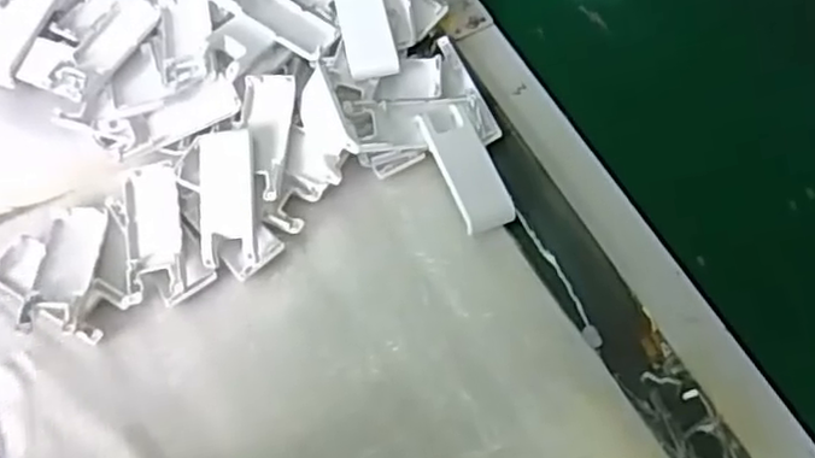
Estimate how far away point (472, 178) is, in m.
0.59
